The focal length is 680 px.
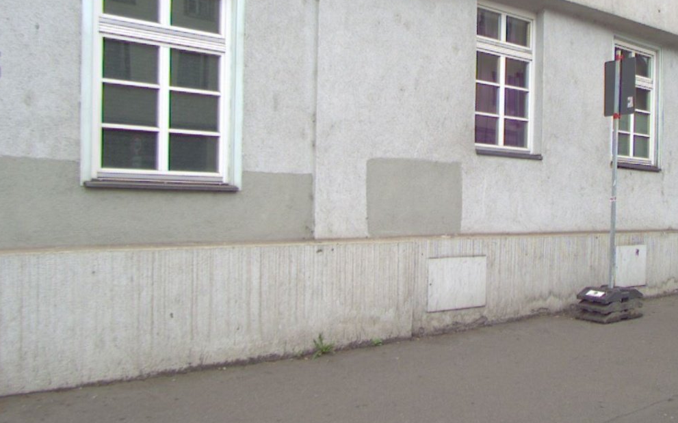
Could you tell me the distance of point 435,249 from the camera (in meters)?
6.73

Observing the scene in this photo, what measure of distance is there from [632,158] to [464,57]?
3364 millimetres

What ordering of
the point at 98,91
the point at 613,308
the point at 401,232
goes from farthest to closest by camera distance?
1. the point at 613,308
2. the point at 401,232
3. the point at 98,91

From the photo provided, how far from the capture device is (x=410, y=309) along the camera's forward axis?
6529mm

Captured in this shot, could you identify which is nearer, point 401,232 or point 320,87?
point 320,87

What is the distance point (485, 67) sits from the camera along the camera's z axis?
7736 millimetres

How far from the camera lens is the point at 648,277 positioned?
28.9 ft

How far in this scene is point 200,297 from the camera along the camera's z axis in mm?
5405

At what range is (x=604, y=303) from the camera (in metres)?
7.33

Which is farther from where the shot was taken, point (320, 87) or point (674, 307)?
point (674, 307)

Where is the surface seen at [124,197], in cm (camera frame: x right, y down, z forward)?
(-158, -10, 527)

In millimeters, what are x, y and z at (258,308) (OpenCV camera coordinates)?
(-634, 760, 5651)

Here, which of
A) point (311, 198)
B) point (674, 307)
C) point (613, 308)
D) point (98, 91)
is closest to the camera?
point (98, 91)

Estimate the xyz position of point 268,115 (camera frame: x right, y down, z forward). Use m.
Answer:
(-0.58, -0.79, 5.89)

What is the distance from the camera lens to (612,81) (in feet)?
25.1

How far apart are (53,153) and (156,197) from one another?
0.77m

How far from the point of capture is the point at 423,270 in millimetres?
6641

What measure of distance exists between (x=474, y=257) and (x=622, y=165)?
301cm

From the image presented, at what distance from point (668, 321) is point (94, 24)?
6.32 meters

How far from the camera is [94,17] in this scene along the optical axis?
5212 millimetres

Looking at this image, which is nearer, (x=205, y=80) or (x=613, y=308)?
(x=205, y=80)

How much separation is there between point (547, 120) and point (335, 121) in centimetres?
296

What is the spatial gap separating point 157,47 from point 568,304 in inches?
209
